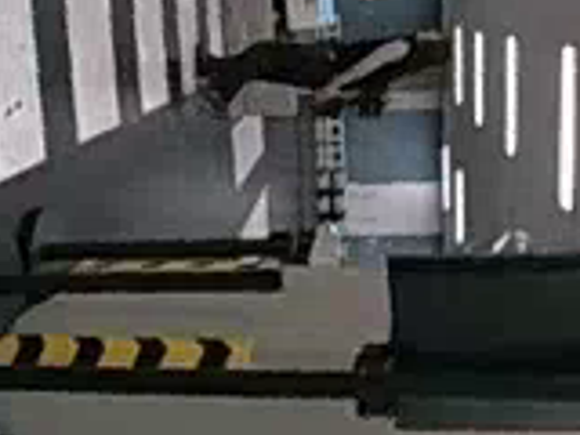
What's the camera depth reading for the surface at (48,154), in m? No need to be exact. Tell me briefly.
Answer: 2.8 m from the camera.
Can you tell me which is farther away, the surface at (480,422) or the surface at (103,346)? Tell me briefly.
Answer: Probably the surface at (103,346).
Next, the distance between the surface at (320,353) and the surface at (197,284). (Unit: m) No need to be exact. Tell me briefly.
Answer: It comes to 0.4 m.
Depth to the surface at (320,353), please. (Unit: m) No need to be exact. Tell me briefly.
Answer: 2.3 m or so.
How far into the scene is the surface at (92,143), counting from the camera, in m? No need to be exact. Tell me briefly.
Answer: 3.2 m from the camera.
Taking depth into account, what's the distance between the surface at (103,346) and the surface at (480,422), in m? No need to be exact. Tell me briefly.
Answer: Roughly 1.2 m in a straight line.
camera to the surface at (516,99) distance pls
(Unit: m) No need to be exact. Tell me briefly.
Answer: 8.0 m from the camera.
